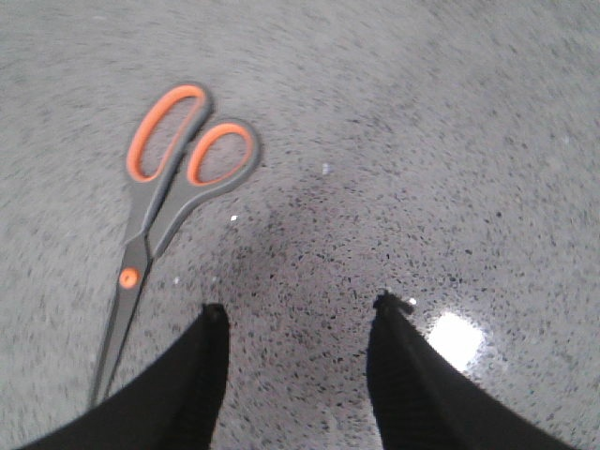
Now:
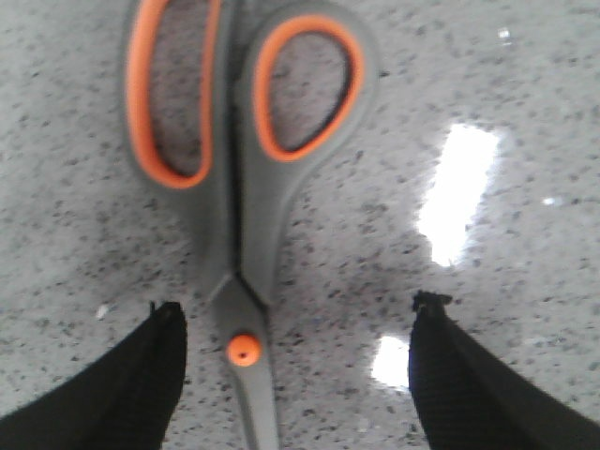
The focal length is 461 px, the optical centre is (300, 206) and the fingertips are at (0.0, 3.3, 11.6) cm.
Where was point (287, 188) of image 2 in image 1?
[190, 198]
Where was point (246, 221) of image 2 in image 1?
[162, 208]
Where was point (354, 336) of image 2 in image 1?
[192, 295]
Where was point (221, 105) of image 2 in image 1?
[178, 149]
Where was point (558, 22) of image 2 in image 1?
[352, 170]
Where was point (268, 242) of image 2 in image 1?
[169, 223]
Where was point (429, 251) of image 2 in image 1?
[249, 261]
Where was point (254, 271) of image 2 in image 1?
[154, 236]
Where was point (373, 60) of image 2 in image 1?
[256, 152]
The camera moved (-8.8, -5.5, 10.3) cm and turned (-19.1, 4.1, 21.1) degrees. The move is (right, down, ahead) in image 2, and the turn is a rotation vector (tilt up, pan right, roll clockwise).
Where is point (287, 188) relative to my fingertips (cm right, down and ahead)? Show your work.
In image 1: (190, 198)
Lens distortion: small
With the camera's turn undone = (190, 198) rotated by (19.1, -4.1, -21.1) degrees = (124, 90)
Shift in x = 124 - 287 = -163 px
Pixels from centre = 124 - 300 = -176 px
Depth = (focal length * move right - pixels from centre * move ahead) / shift = (461 * (-8.8) - (-176) * 10.3) / (-163) = (-4056.8 - (-1812.8)) / (-163) = -2244 / (-163) = 13.8 cm
Right of the camera = (x - centre x) * depth / focal length = (287 - 300) * 13.8 / 461 = -0.4 cm
Down from the camera = (y - centre y) * depth / focal length = (188 - 206) * 13.8 / 461 = -0.5 cm
Offset = (right, down, depth) - fingertips = (-0.4, -0.5, 13.8) - (0.0, 3.3, 11.6) = (-0.4, -3.8, 2.2) cm
Between the fingers? no
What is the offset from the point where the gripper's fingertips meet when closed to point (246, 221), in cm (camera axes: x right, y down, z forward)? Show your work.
In image 1: (162, 208)
Lens distortion: small
With the camera's turn undone = (162, 208) rotated by (19.1, -4.1, -21.1) degrees = (101, 111)
Shift in x = 101 - 246 = -145 px
Pixels from centre = 101 - 300 = -199 px
Depth = (focal length * move right - pixels from centre * move ahead) / shift = (461 * (-8.8) - (-199) * 10.3) / (-145) = (-4056.8 - (-2049.7)) / (-145) = -2007.1 / (-145) = 13.8 cm
Right of the camera = (x - centre x) * depth / focal length = (246 - 300) * 13.8 / 461 = -1.6 cm
Down from the camera = (y - centre y) * depth / focal length = (221 - 206) * 13.8 / 461 = 0.4 cm
Offset = (right, down, depth) - fingertips = (-1.6, 0.4, 13.8) - (0.0, 3.3, 11.6) = (-1.6, -2.9, 2.2) cm
Between the fingers? no
